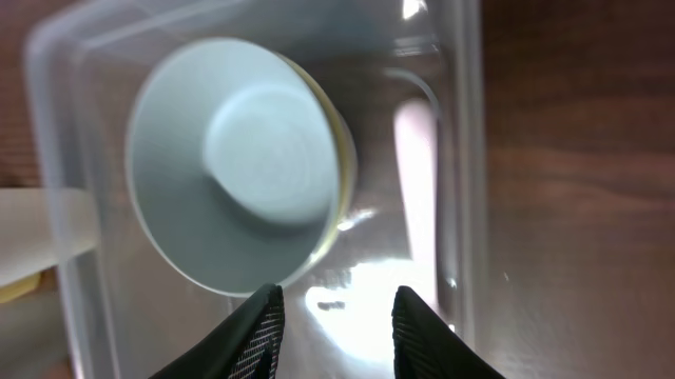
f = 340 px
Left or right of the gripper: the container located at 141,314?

left

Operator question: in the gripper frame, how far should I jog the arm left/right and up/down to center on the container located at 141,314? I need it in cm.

left: 16.8 cm; down: 15.1 cm

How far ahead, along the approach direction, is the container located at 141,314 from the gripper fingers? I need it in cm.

15.0 cm

